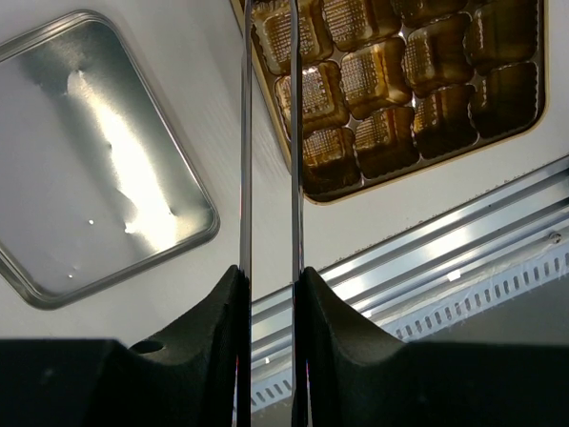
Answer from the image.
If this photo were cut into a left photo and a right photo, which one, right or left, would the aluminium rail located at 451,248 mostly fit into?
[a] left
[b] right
b
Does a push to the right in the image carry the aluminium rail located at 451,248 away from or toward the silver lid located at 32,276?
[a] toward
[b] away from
b
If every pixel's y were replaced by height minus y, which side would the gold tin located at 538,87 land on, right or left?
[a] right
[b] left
a
